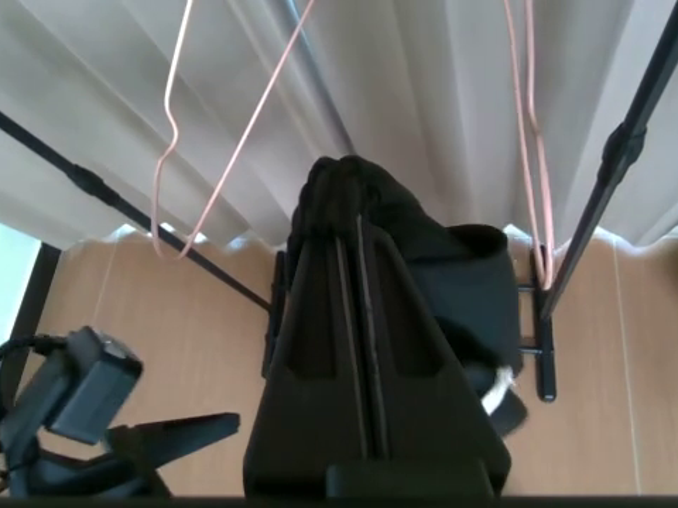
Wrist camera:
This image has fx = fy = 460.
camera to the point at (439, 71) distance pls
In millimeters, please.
647 mm

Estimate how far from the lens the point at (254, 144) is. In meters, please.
0.884 m

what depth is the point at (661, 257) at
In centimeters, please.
122.7 cm

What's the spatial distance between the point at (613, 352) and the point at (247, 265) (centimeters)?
108.2 cm

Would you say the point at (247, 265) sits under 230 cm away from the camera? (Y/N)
Y

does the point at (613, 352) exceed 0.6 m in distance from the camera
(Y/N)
Y

